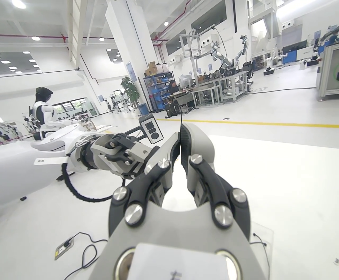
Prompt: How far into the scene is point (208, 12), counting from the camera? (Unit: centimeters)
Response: about 538.0 centimeters

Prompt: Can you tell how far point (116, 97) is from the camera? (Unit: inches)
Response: about 255.5 inches

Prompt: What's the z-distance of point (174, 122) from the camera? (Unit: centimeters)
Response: about 359.2 centimeters

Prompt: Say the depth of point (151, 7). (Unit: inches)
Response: about 203.6 inches

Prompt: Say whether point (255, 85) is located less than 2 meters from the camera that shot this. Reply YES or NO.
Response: NO

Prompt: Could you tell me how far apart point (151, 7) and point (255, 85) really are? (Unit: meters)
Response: about 5.595 meters

